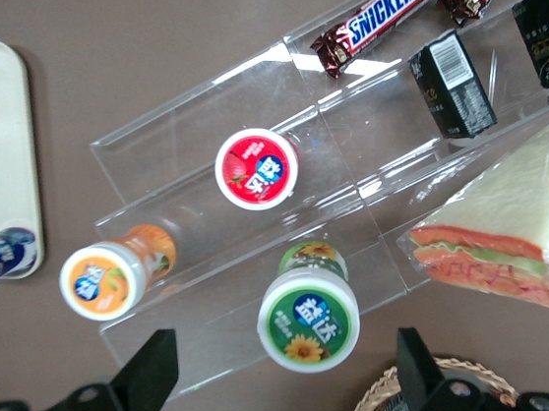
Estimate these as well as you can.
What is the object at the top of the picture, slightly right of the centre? It is a Snickers bar in a brown wrapper.
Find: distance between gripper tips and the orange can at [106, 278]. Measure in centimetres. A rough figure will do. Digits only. 18
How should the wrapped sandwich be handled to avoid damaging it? Grip it gently without squeezing.
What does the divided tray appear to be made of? Clear plastic
